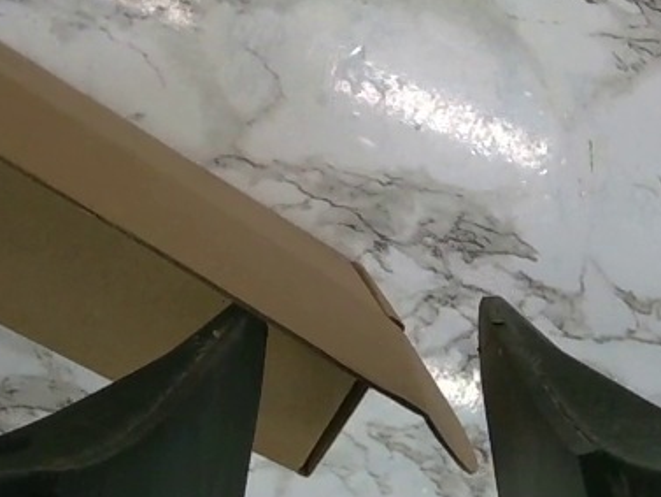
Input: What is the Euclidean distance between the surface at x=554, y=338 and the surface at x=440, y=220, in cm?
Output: about 7.4 centimeters
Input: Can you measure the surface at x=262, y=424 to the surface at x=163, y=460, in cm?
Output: about 10.0 centimeters
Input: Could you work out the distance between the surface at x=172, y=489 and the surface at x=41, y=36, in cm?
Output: about 20.7 centimeters
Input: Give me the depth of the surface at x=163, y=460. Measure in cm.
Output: about 9.1 centimeters
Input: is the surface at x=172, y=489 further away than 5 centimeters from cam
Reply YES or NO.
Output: YES
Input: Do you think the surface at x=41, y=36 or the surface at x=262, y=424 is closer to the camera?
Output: the surface at x=262, y=424
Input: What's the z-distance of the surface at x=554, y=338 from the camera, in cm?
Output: about 29.2 centimeters
